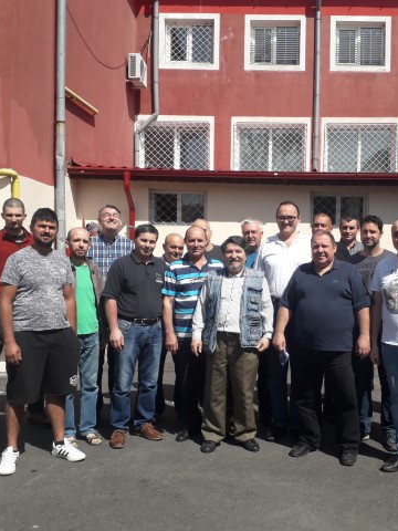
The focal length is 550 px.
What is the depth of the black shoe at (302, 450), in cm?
418.6
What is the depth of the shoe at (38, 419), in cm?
479.5
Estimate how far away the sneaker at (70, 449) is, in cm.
402.6
